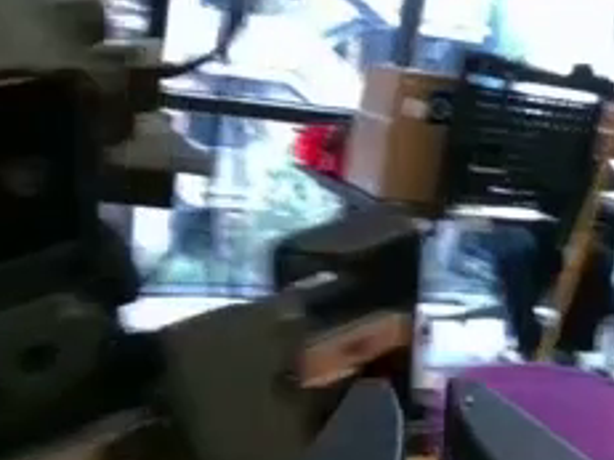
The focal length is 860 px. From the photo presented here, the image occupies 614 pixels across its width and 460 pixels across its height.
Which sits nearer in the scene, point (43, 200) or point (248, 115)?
point (43, 200)

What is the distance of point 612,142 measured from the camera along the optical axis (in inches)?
96.84

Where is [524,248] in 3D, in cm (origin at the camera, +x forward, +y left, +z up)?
(274.2, -70.4, -6.1)

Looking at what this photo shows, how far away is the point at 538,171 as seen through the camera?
7.890ft

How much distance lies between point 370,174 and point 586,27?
2.187m

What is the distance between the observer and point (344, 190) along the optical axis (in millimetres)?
2532

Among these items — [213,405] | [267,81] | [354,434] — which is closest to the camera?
[354,434]

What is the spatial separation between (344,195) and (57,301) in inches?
93.27

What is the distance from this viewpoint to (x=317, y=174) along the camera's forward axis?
2.716 meters

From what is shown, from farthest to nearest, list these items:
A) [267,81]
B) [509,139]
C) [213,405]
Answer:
[267,81] > [509,139] > [213,405]

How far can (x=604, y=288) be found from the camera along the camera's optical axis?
2.981 meters

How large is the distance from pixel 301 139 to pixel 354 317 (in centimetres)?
277.8

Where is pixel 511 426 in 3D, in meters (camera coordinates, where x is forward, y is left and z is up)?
(0.089, -0.022, -0.021)

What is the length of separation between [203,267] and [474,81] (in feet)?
6.115

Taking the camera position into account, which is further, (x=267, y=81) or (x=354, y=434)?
(x=267, y=81)

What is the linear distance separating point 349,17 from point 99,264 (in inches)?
143.66

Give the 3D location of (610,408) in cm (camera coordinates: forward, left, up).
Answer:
(50.5, -18.3, -10.7)

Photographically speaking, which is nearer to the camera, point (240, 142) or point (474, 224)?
point (474, 224)

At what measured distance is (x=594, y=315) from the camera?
3.000 meters

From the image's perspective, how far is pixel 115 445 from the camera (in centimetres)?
16.8

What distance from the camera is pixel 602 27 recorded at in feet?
13.487

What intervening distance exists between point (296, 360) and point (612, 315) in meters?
3.102

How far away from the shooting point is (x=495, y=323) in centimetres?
330.6
